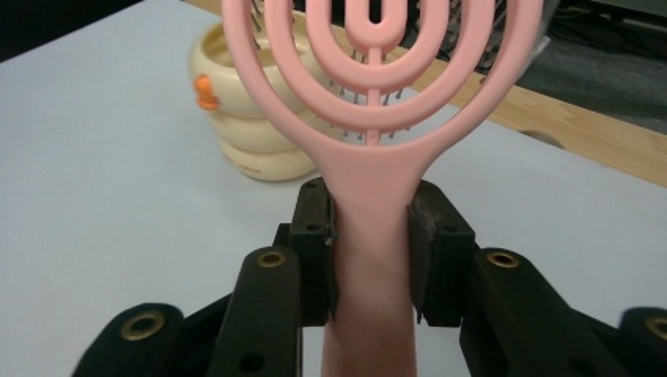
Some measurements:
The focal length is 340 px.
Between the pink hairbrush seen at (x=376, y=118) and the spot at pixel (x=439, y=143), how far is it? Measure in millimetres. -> The distance is about 16 mm.
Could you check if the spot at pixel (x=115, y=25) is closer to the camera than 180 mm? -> No
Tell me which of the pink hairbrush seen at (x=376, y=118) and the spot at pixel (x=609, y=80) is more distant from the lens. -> It would be the spot at pixel (x=609, y=80).
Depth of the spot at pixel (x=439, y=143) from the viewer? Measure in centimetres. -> 7.4 cm from the camera.
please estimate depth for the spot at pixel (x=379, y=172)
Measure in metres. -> That's 0.074 m.
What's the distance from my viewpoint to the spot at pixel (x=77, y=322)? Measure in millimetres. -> 212 mm from the camera.
